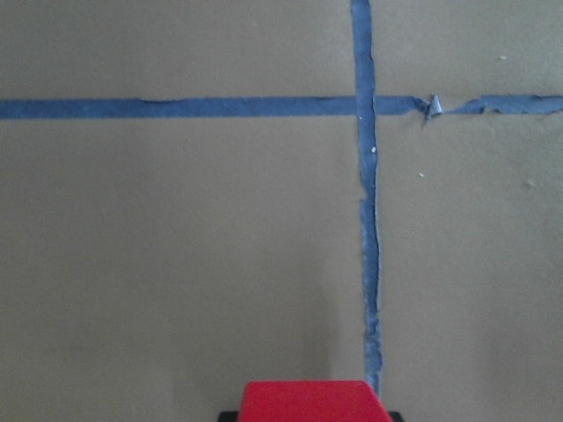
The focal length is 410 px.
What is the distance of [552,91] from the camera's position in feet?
0.687

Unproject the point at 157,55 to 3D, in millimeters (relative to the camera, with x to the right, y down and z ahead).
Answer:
(-62, -78, 202)

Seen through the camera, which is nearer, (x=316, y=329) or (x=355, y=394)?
(x=355, y=394)

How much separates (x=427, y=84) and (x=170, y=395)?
7.68 inches

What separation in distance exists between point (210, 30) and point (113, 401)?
18.3cm

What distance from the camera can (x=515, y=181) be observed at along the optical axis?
0.671ft

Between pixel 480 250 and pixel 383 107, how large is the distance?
0.085 m

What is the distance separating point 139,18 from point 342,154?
0.122 metres

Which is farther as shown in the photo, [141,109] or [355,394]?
[141,109]

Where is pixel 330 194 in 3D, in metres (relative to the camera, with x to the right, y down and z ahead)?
(0.024, -0.009, 0.200)

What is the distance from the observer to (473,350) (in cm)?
19.6

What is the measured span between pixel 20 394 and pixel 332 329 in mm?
146

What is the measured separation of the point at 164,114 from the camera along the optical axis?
199 mm

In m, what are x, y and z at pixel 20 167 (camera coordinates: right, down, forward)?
(-0.124, -0.022, 0.194)

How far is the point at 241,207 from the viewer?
0.197 meters

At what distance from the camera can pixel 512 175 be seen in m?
0.205

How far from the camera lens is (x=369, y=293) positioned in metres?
0.196

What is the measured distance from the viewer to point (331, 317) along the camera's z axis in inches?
7.66

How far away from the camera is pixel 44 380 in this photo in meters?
0.186

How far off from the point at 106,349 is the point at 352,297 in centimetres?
11.7
